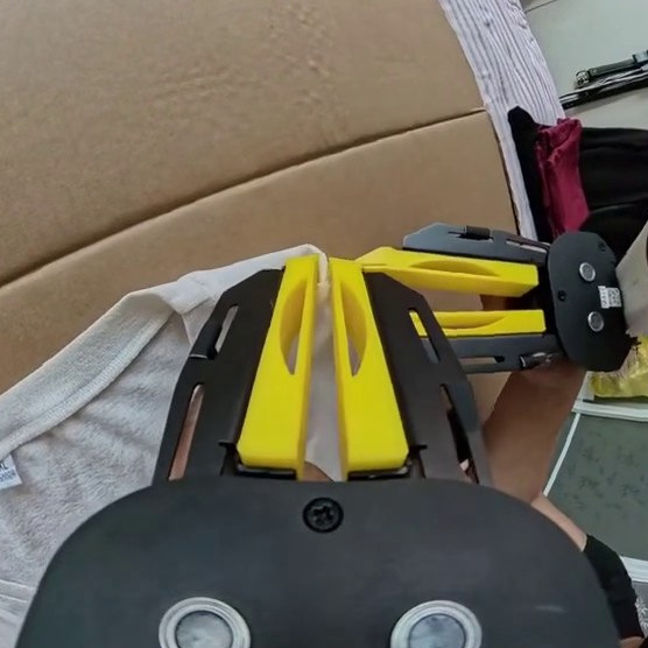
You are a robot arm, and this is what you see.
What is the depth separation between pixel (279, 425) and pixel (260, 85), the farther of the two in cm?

Estimated 13.7 cm.

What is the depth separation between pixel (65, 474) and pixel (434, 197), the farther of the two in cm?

Estimated 19.8 cm.

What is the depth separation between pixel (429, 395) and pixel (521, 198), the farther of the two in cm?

Estimated 50.6 cm.

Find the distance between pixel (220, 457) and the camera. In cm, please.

6.6 cm or so.

